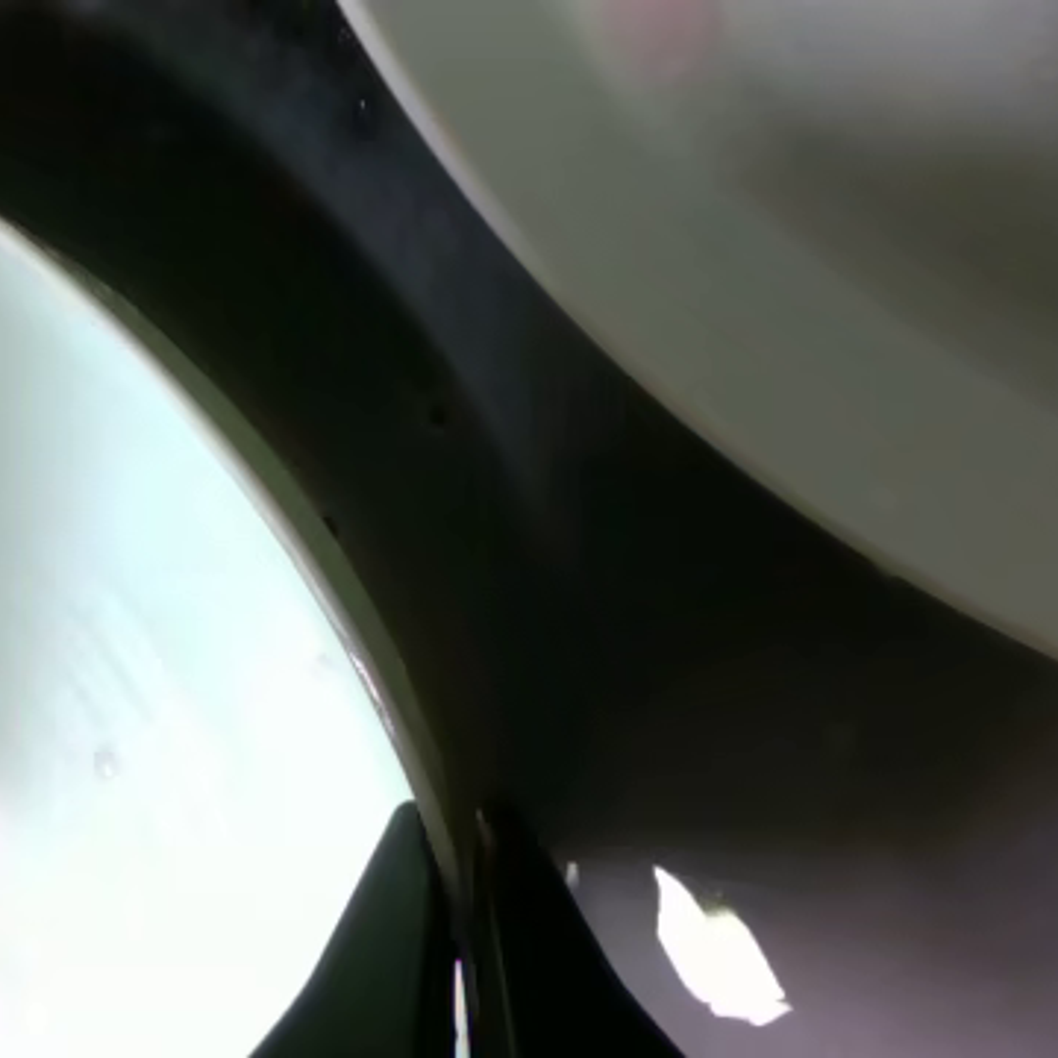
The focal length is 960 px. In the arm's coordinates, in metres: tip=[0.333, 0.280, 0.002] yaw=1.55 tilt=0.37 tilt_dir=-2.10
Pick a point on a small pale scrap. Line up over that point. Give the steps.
Small pale scrap: pixel (706, 941)
Spot straight below the gripper: (461, 827)
Error right in the image ≈ 0.026 m
Error up in the image ≈ -0.008 m
Image right, in the arm's axes = (cos(yaw), sin(yaw)) = (cos(1.55), sin(1.55)) = (0.021, 1.000)
Image up, in the arm's axes = (-sin(yaw), cos(yaw)) = (-1.000, 0.021)
Move = error right × image right + error up × image up = 0.026 × (0.021, 1.000) + (-0.008) × (-1.000, 0.021) = (0.009, 0.026) m
Goal = tip + move = (0.333, 0.280) + (0.009, 0.026) = (0.342, 0.306) m
Length of the move = √(0.009² + 0.026²) = 0.028 m
Already lined up (within 0.02 m)? 0.028 ≥ 0.02, so no
